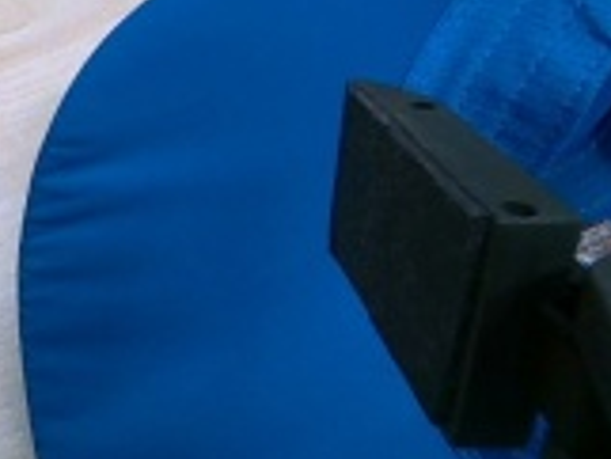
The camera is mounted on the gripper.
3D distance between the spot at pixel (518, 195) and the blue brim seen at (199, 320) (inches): 3
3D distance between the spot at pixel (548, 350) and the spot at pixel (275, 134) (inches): 3
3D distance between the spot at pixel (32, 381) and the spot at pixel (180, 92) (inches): 2
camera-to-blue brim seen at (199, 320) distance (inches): 6
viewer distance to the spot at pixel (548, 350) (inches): 3
